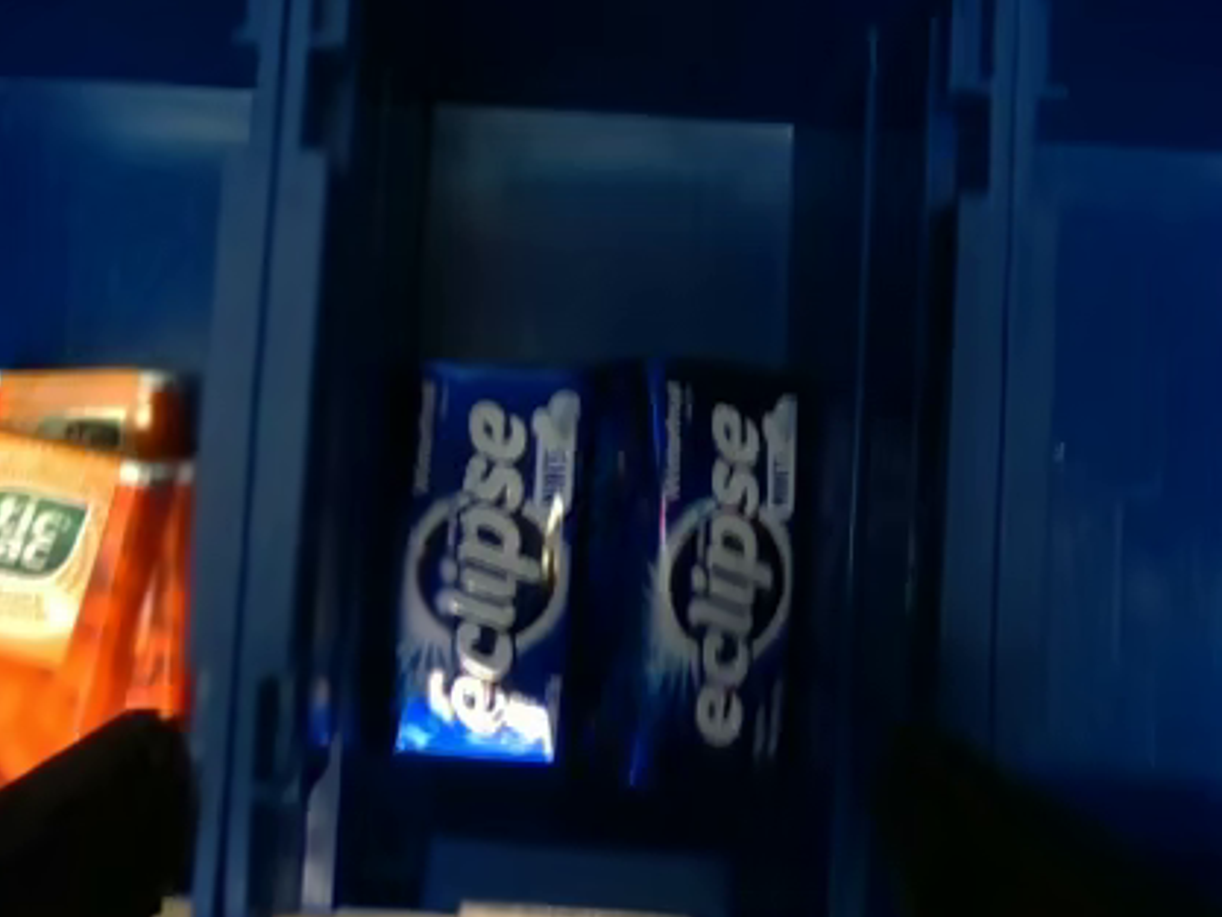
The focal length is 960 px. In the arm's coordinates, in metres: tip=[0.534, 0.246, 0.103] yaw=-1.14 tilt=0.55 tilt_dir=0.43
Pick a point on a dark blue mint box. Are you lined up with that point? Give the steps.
Dark blue mint box: at (484, 575)
Where the gripper would land: (547, 610)
Offset right in the image ≈ -0.012 m
Offset up in the image ≈ 0.005 m
Image right, in the arm's axes = (cos(yaw), sin(yaw)) = (cos(-1.14), sin(-1.14)) = (0.418, -0.909)
Image up, in the arm's axes = (-sin(yaw), cos(yaw)) = (0.909, 0.418)
Move = offset right × image right + offset up × image up = -0.012 × (0.418, -0.909) + 0.005 × (0.909, 0.418) = (0.000, 0.013) m
New position = tip + move = (0.534, 0.246) + (0.000, 0.013) = (0.534, 0.259) m
Distance to move = √(0.000² + 0.013²) = 0.013 m
Lined up (within 0.02 m)? 0.013 < 0.02, so yes
